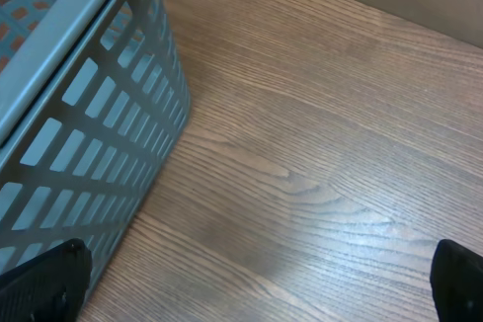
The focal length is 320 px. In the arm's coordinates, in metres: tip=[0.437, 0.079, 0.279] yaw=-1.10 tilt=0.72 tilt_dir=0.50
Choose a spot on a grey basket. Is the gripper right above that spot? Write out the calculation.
Grey basket: pixel (56, 148)
Spot straight below the gripper: (261, 239)
Error right in the picture ~ -0.106 m
Error up in the picture ~ 0.047 m
Picture right, in the arm's axes = (cos(yaw), sin(yaw)) = (cos(-1.10), sin(-1.10)) = (0.454, -0.891)
Picture up, in the arm's axes = (-sin(yaw), cos(yaw)) = (0.891, 0.454)
Move = error right * picture right + error up * picture up = -0.106 * (0.454, -0.891) + 0.047 * (0.891, 0.454) = (-0.006, 0.116) m
New position = tip + move = (0.437, 0.079) + (-0.006, 0.116) = (0.431, 0.195) m
Length of the move = sqrt((-0.006)**2 + 0.116**2) = 0.116 m
Lined up (within 0.02 m)? 0.116 >= 0.02, so no
